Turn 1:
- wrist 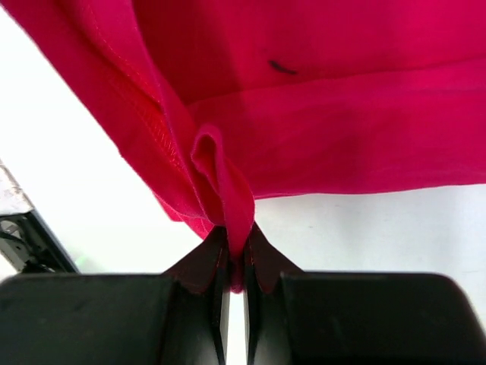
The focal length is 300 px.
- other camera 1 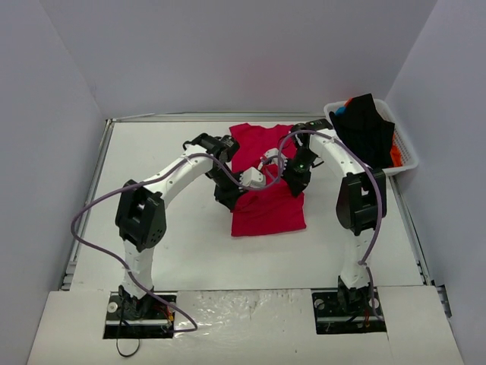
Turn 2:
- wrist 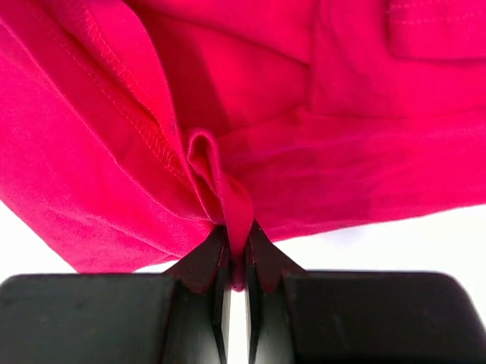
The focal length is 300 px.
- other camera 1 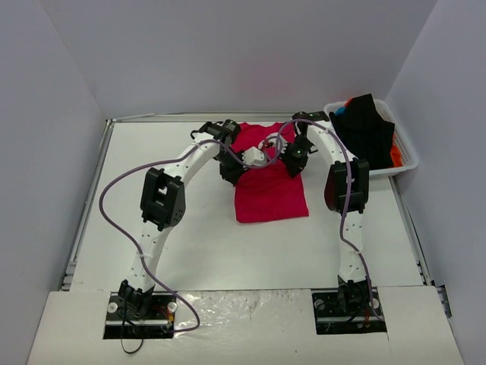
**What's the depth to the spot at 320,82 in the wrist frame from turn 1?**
17.9 cm

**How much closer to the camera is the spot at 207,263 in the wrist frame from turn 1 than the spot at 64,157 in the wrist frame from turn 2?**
9.0 cm

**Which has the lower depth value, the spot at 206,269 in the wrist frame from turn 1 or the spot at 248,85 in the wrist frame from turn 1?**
the spot at 206,269 in the wrist frame from turn 1

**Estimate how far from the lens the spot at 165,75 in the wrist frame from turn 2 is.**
14.7 cm

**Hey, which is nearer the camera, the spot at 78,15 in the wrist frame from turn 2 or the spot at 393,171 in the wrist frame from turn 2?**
the spot at 78,15 in the wrist frame from turn 2

